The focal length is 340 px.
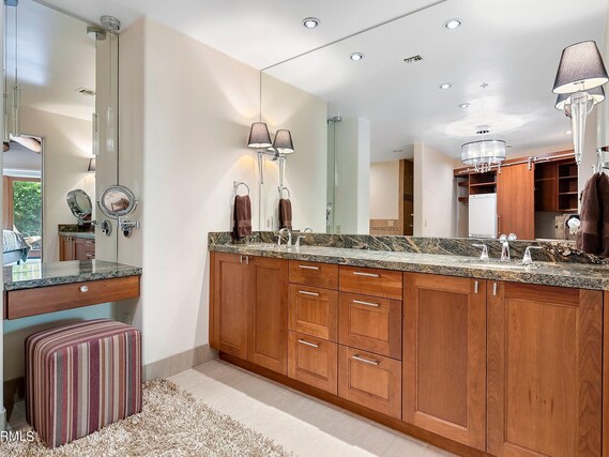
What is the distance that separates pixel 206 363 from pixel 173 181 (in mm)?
1450

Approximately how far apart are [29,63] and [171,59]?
2.96 feet

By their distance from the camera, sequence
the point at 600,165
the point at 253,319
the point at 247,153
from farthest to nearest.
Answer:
1. the point at 247,153
2. the point at 253,319
3. the point at 600,165

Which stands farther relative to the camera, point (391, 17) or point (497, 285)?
point (391, 17)

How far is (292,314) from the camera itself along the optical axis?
2251mm

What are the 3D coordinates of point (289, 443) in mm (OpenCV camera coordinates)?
(-77, 1092, 1741)

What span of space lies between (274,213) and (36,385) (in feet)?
6.80

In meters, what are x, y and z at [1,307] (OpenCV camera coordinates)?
(-1.53, 0.40, 1.72)

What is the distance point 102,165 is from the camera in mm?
2562

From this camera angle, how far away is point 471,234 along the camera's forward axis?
2.09 meters

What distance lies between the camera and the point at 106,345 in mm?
1792

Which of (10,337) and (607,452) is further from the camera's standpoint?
(10,337)

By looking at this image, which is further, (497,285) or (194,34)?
(194,34)

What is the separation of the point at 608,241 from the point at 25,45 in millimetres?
3435

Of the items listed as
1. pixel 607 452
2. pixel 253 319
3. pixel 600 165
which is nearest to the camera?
pixel 607 452

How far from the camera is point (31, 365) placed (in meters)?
1.74

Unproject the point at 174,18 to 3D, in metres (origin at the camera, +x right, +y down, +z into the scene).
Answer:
(-0.89, -1.44, 2.34)

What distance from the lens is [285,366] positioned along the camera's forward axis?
2.27m

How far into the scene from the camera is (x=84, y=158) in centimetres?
250

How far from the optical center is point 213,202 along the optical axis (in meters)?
2.79

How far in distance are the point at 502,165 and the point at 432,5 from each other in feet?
3.51

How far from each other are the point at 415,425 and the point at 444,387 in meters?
0.27

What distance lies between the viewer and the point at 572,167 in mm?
1795
